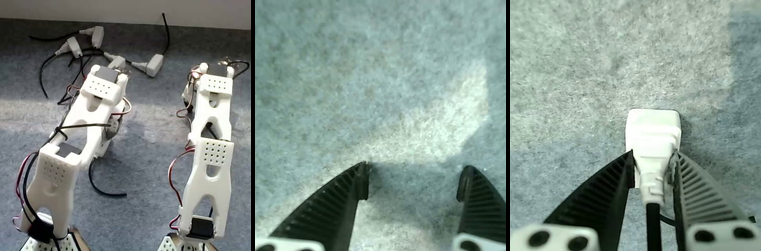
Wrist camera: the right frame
Input: From the camera's point of view, which is nearer: the spot at <725, 221> or the spot at <711, 152>?
Output: spot at <725, 221>
Input: Tell me the distance from the camera to the white plug near <653, 138>. Give it in cm. Digits only.
Output: 13.1
Input: I want to know how far the spot at <662, 52> is from the camera. Give it in cm. Digits only.
Output: 12.8
Input: The spot at <642, 58> vs the spot at <575, 112>: is the first one nearer the camera? (yes/no)
Output: Yes.
